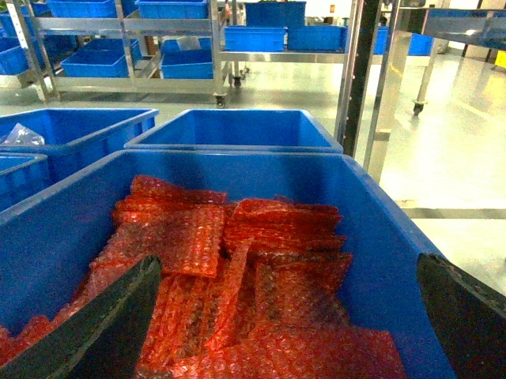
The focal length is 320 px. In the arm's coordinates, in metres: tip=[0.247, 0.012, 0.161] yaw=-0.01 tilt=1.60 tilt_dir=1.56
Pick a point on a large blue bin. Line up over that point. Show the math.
Large blue bin: at (64, 223)
Going straight down, the gripper lands: below the image
Offset right in the image ≈ -0.214 m
Offset up in the image ≈ 0.195 m
Image right, in the arm's axes = (cos(yaw), sin(yaw)) = (cos(-0.01), sin(-0.01)) = (1.000, -0.010)
Image up, in the arm's axes = (-sin(yaw), cos(yaw)) = (0.010, 1.000)
Move = offset right × image right + offset up × image up = -0.214 × (1.000, -0.010) + 0.195 × (0.010, 1.000) = (-0.212, 0.197) m
Target = tip + move = (0.247, 0.012) + (-0.212, 0.197) = (0.035, 0.209) m
Length of the move = √((-0.212)² + 0.197²) = 0.289 m
Lined up already (within 0.02 m)? 0.289 ≥ 0.02, so no
